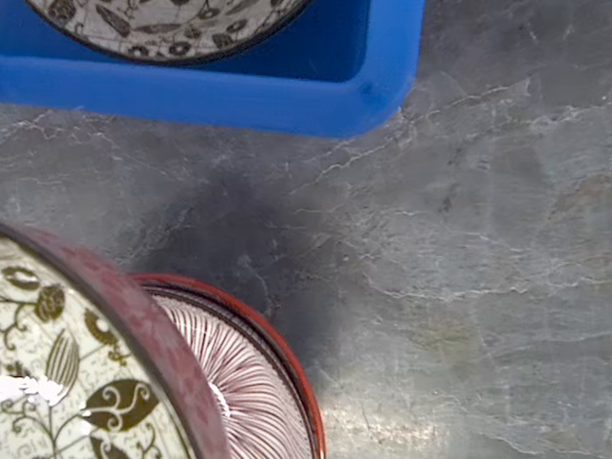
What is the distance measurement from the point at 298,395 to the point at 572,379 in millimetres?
117

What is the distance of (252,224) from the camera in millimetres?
253

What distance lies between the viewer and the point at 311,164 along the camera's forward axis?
0.25 meters

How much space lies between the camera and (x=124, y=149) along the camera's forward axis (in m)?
0.25

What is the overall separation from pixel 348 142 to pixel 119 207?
4.04 inches

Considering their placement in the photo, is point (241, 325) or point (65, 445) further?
point (241, 325)

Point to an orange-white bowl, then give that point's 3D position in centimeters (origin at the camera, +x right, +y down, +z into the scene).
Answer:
[261, 442], at (-1.5, 6.5, 19.4)

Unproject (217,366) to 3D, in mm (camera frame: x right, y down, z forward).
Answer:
(-29, 42, 191)

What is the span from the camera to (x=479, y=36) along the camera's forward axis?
9.27 inches

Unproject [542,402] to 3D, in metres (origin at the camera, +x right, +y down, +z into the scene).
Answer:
(0.090, 0.064, 0.253)

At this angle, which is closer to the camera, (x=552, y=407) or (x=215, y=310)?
(x=215, y=310)

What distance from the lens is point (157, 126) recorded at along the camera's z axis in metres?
0.25

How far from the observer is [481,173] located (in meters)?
0.24

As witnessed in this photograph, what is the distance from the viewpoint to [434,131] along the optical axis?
242mm

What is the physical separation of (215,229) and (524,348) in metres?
0.13

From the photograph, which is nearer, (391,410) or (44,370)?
(44,370)

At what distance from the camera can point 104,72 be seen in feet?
0.49
